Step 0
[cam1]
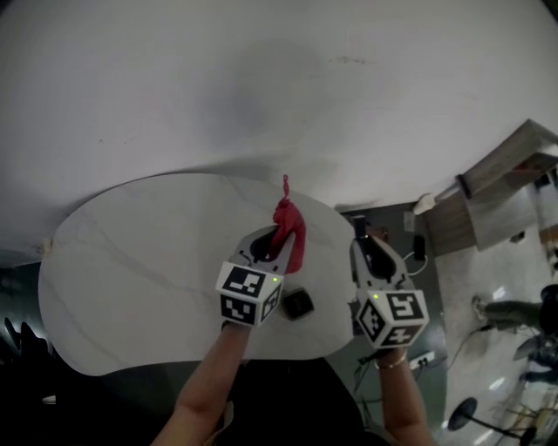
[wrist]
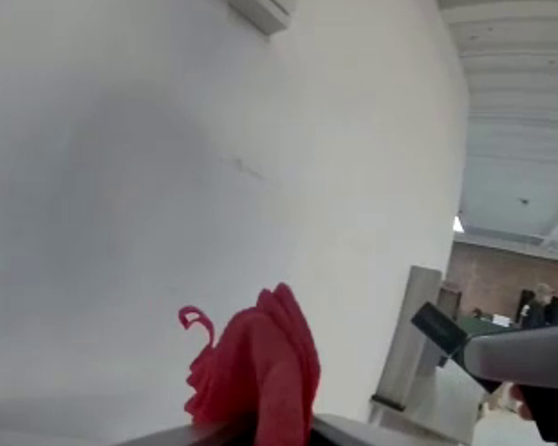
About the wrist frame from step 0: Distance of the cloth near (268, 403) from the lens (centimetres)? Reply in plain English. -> Looking through the camera, the cloth near (268, 403) is about 7.6 centimetres away.
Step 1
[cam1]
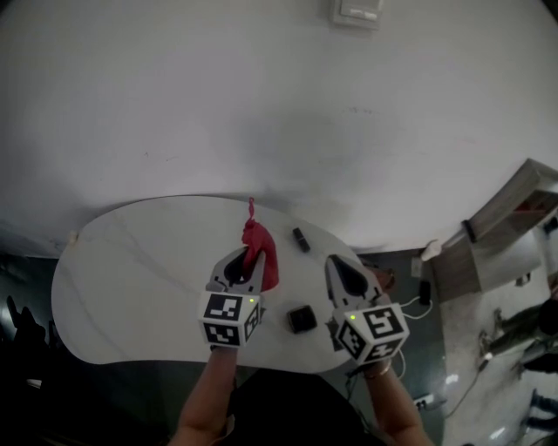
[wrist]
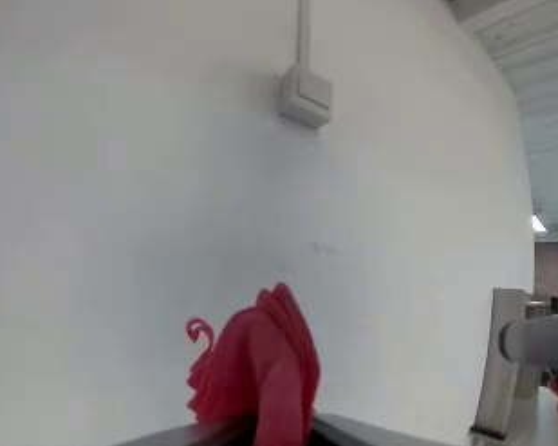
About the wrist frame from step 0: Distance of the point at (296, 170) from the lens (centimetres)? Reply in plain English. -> The point at (296, 170) is at a depth of 48.3 centimetres.
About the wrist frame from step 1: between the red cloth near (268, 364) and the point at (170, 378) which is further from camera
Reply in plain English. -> Looking at the red cloth near (268, 364) and the point at (170, 378), the one further back is the point at (170, 378).
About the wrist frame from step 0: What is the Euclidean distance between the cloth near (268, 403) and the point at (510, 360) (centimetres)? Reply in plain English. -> The distance of the cloth near (268, 403) from the point at (510, 360) is about 13.9 centimetres.
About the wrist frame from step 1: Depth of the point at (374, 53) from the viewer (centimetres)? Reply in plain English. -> The distance between the lens and the point at (374, 53) is 65.8 centimetres.
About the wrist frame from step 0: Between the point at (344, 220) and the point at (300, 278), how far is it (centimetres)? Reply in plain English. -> As the crow flies, the point at (300, 278) to the point at (344, 220) is 18.3 centimetres.
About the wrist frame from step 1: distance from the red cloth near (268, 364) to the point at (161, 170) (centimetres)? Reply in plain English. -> The red cloth near (268, 364) and the point at (161, 170) are 32.9 centimetres apart.
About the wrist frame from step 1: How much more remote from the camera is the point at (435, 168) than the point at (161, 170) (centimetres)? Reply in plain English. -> The depth of the point at (435, 168) exceeds that of the point at (161, 170) by 37.5 centimetres.
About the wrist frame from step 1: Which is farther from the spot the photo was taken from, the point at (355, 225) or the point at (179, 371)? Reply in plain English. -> Of the point at (355, 225) and the point at (179, 371), the camera is farther from the point at (355, 225).
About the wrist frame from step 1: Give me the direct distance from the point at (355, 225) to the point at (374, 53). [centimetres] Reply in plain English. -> The direct distance between the point at (355, 225) and the point at (374, 53) works out to 47.4 centimetres.
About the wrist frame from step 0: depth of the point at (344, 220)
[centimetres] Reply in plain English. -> Measured from the camera, the point at (344, 220) is 61.3 centimetres away.
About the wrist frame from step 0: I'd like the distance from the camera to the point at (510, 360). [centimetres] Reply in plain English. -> Measured from the camera, the point at (510, 360) is 11.2 centimetres away.
